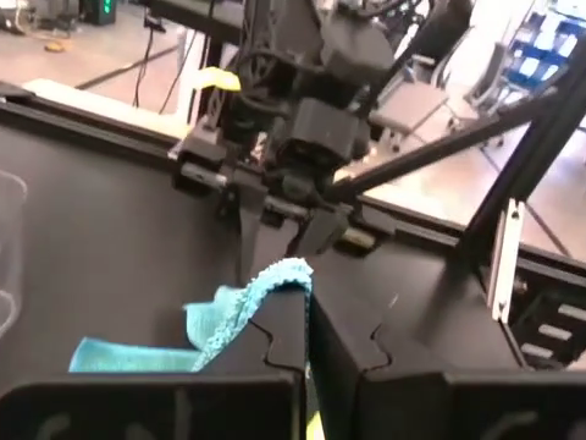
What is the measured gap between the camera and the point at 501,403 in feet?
0.120

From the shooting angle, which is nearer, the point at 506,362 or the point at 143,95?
the point at 506,362

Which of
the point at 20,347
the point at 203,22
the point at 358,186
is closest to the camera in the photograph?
the point at 20,347

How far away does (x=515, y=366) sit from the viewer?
413mm

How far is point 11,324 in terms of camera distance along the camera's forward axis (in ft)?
0.943

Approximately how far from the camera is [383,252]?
526mm

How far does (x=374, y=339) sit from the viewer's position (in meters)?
0.069

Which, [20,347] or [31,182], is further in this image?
[31,182]

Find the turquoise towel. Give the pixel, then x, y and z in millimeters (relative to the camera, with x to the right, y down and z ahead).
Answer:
(283, 280), at (-2, 15, 98)

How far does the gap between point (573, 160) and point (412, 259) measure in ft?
17.167

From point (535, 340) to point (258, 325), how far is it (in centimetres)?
67.8

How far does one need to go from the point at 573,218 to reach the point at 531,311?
3.167 metres

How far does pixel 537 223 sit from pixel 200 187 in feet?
10.610

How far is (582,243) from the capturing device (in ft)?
9.267

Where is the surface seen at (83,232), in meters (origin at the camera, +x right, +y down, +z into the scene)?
(-0.217, 0.013, 0.395)

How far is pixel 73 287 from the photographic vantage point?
0.334 metres

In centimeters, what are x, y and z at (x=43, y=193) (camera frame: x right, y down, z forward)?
(-28.2, -3.0, 42.6)

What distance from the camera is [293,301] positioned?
86 mm
